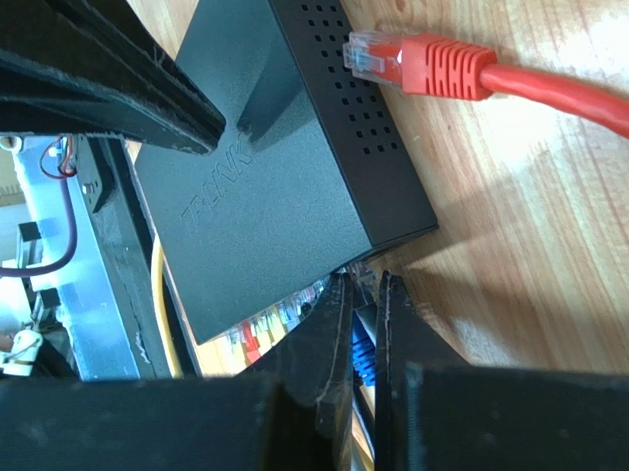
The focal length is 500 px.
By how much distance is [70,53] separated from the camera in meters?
0.108

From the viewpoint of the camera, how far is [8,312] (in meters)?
0.975

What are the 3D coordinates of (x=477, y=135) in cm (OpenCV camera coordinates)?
(4.0, -2.5, 11.9)

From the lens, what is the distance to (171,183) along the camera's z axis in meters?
0.225

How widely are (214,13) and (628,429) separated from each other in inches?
6.47

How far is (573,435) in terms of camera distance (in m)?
0.030

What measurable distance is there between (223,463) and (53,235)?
77.1 centimetres

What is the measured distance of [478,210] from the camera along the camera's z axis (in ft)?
0.406

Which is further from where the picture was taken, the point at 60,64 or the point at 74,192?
the point at 74,192

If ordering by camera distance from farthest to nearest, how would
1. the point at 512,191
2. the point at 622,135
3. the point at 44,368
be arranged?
the point at 44,368
the point at 512,191
the point at 622,135

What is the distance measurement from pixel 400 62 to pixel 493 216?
0.045 metres

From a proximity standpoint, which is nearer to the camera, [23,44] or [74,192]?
[23,44]

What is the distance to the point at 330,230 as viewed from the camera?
0.446 feet

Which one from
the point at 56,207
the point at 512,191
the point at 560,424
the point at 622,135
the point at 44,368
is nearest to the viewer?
the point at 560,424

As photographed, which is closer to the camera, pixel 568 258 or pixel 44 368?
pixel 568 258

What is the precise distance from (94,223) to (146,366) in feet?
0.460

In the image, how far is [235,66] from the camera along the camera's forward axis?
0.520 feet

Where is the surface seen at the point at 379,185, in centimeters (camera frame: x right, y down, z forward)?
(1.7, -1.3, 13.1)

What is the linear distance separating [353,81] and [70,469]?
124mm

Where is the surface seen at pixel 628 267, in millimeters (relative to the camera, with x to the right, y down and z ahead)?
(64, 6, 95)

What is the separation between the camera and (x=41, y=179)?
27.59 inches

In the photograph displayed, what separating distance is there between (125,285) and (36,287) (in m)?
0.502

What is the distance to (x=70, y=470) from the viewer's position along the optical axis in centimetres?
3.2
